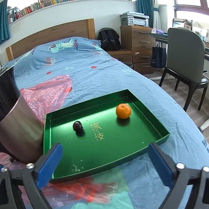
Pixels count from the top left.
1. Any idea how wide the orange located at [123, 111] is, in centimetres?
4.4
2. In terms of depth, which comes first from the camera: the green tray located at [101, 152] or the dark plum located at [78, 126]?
green tray
